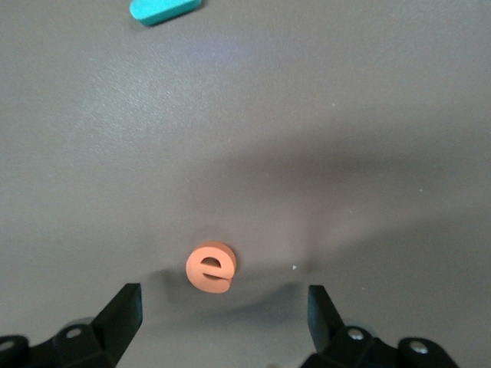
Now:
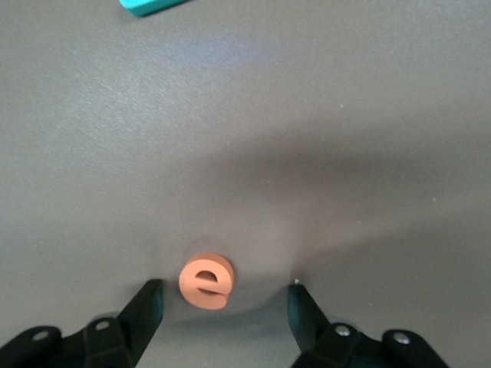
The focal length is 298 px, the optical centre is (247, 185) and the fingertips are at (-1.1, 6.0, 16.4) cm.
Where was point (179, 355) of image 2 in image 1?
[185, 336]
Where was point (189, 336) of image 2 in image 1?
[195, 318]
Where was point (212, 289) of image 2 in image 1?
[216, 274]
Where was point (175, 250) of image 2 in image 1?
[182, 239]
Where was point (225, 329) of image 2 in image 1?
[228, 311]
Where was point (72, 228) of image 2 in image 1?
[88, 220]
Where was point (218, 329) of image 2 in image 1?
[223, 311]
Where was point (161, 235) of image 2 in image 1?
[169, 225]
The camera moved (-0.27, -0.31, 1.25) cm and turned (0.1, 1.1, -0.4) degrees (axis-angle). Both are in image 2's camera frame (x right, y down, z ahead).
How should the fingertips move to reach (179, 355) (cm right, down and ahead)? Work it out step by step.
In image 1: (185, 336)
Lens distortion: small
With the camera's turn undone = (185, 336) rotated by (-0.1, -1.1, 0.4) degrees = (178, 337)
Disparity in y = 337 − 355 = -18 px
Pixels from centre = 337 − 185 = 152 px
Depth = (focal length × move down − pixels from centre × move ahead) / disparity = (298 × (-0.31) − 152 × 1.25) / (-18) = (-92.38 − 190) / (-18) = -282.38 / (-18) = 15.7 cm
Right of the camera = (x − centre x) × depth / focal length = (179 − 247) × 15.7 / 298 = -3.6 cm
Down from the camera = (y − centre y) × depth / focal length = (355 − 185) × 15.7 / 298 = 9.0 cm
Offset = (right, down, depth) − fingertips = (-3.6, 9.0, 15.7) − (-1.1, 6.0, 16.4) = (-2.5, 3.0, -0.7) cm
Between the fingers? no
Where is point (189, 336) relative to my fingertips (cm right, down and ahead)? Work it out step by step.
In image 1: (195, 318)
Lens distortion: small
With the camera's turn undone = (195, 318) rotated by (-0.1, -1.1, 0.4) degrees = (188, 319)
Disparity in y = 319 − 336 = -17 px
Pixels from centre = 319 − 185 = 134 px
Depth = (focal length × move down − pixels from centre × move ahead) / disparity = (298 × (-0.31) − 134 × 1.25) / (-17) = (-92.38 − 167.5) / (-17) = -259.88 / (-17) = 15.3 cm
Right of the camera = (x − centre x) × depth / focal length = (189 − 247) × 15.3 / 298 = -3.0 cm
Down from the camera = (y − centre y) × depth / focal length = (336 − 185) × 15.3 / 298 = 7.8 cm
Offset = (right, down, depth) − fingertips = (-3.0, 7.8, 15.3) − (-1.1, 6.0, 16.4) = (-1.9, 1.8, -1.1) cm
Between the fingers? maybe
